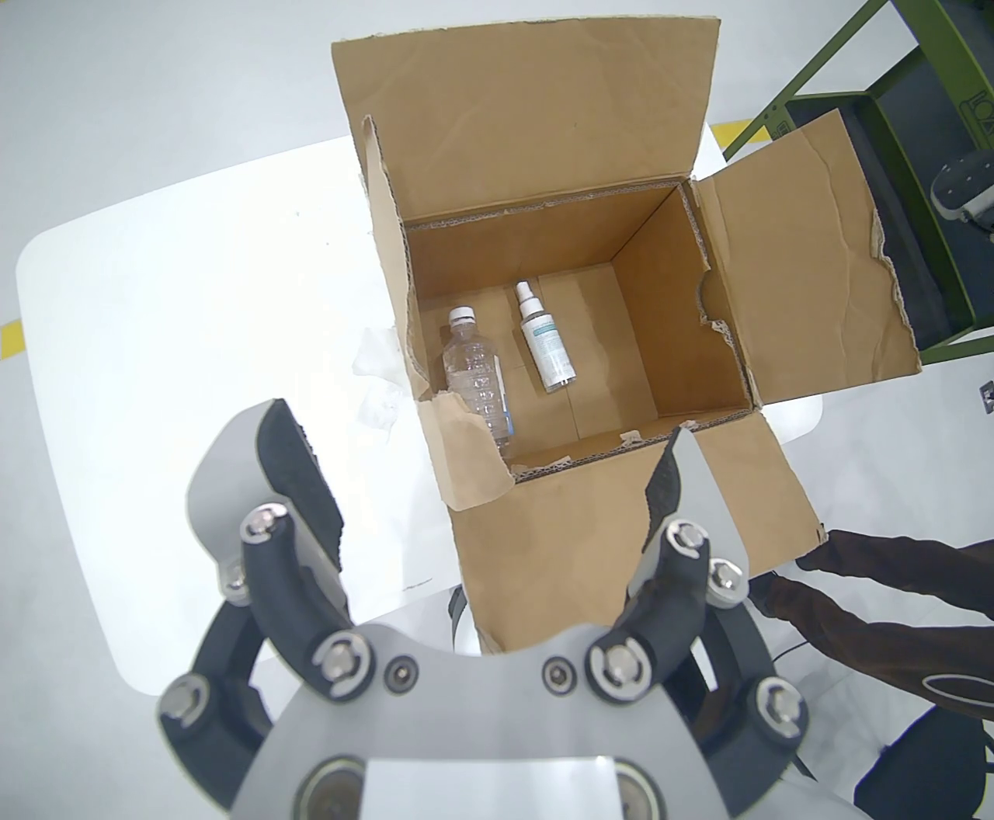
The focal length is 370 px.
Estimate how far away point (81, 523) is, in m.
0.395
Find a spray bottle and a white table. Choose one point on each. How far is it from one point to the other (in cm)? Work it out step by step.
Spray bottle: pixel (543, 342), depth ≈ 44.4 cm
White table: pixel (195, 310), depth ≈ 43.3 cm
Gap in the image plane ≈ 42.3 cm
Depth gap = 44.4 - 43.3 = 1.1 cm
Straight-line distance = √(gap in the image plane² + depth gap²) = √(42.3² + 1.1²) = 42.3 cm
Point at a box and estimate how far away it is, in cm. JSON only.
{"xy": [668, 296], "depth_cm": 40.8}
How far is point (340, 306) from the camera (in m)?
0.457
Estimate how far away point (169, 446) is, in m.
0.417
